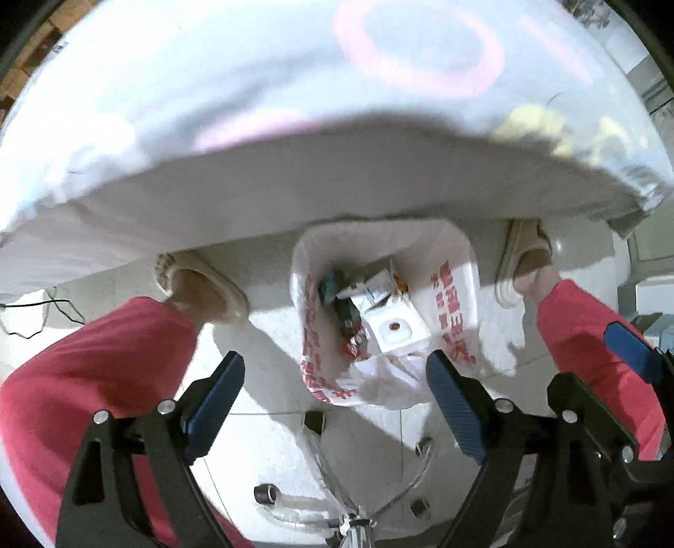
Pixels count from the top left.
- dist the point at (331, 287) to the white bag at (457, 325)? In inches, please. Digits only.
= 8.4
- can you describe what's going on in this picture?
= the camera looks down past a black gripper with blue pads at a lined bin holding some rubbish on a tiled floor. someone in red trousers has a leg on either side of it, and a pale cloth with pastel patterns hangs across the top. a wheeled base is visible at the bottom.
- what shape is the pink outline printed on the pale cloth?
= it's a rounded oval ring.
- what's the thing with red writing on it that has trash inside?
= a bin lined with a white bag
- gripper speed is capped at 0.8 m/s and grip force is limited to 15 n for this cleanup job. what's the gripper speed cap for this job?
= 0.8 m/s
